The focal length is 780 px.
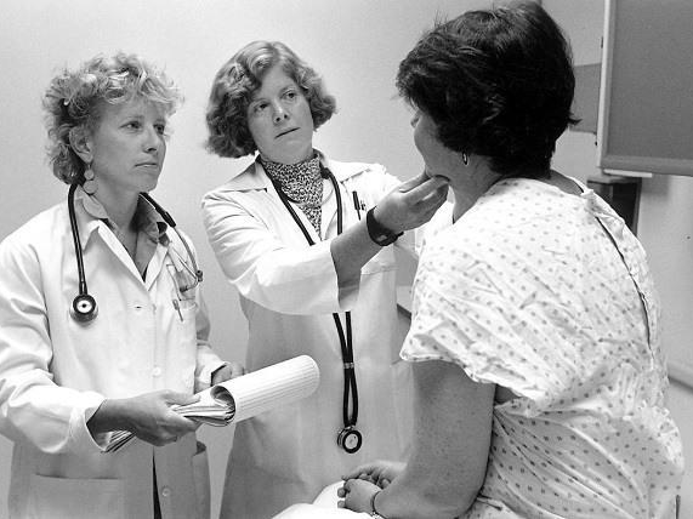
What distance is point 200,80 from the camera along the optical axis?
2.10 metres

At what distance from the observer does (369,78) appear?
7.18 ft

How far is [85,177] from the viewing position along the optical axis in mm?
1665

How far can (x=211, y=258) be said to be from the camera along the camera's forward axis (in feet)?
7.22

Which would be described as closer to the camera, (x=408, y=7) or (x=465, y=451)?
(x=465, y=451)

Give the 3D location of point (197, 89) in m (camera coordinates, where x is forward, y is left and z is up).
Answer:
(2.10, 0.40, 0.46)

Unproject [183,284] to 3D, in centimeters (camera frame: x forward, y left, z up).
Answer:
(171, 36, -5)

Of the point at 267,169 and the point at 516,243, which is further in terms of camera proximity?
the point at 267,169

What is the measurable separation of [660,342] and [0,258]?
1.20 meters

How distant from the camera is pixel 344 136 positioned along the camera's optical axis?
2205 mm

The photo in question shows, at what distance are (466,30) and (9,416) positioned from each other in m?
1.09

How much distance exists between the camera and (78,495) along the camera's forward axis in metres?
1.56

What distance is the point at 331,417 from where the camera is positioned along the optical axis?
71.1 inches

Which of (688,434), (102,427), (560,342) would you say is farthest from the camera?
(688,434)

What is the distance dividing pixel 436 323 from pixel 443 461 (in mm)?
188

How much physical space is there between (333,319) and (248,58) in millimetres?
642

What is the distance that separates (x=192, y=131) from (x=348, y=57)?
1.58 ft

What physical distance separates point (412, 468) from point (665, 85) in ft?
3.39

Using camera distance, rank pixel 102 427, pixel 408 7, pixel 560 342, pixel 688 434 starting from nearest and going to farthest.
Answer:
pixel 560 342 → pixel 102 427 → pixel 688 434 → pixel 408 7

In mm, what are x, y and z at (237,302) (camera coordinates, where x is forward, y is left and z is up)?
(2190, 308, -121)

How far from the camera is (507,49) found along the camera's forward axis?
101 centimetres

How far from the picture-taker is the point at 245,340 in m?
2.20

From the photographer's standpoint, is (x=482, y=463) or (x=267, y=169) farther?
(x=267, y=169)
